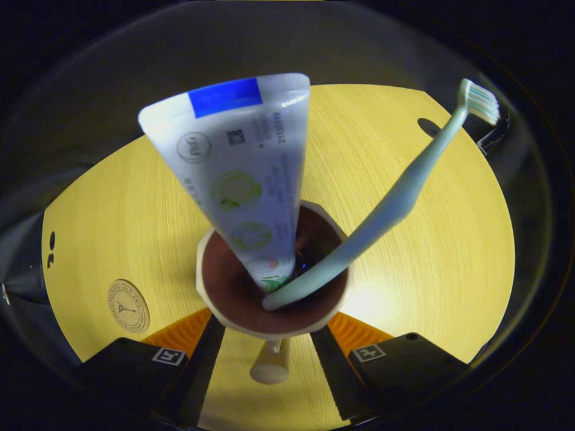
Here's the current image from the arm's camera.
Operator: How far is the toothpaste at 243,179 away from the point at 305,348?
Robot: It's about 19.2 centimetres.
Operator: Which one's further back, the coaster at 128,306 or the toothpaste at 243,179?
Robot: The coaster is the farther one.
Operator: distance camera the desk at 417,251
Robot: 17.4 centimetres, roughly.
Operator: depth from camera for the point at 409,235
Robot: Estimated at 17.9 centimetres.
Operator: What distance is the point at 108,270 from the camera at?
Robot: Approximately 17.6 centimetres.
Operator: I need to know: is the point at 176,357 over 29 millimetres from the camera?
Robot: Yes.
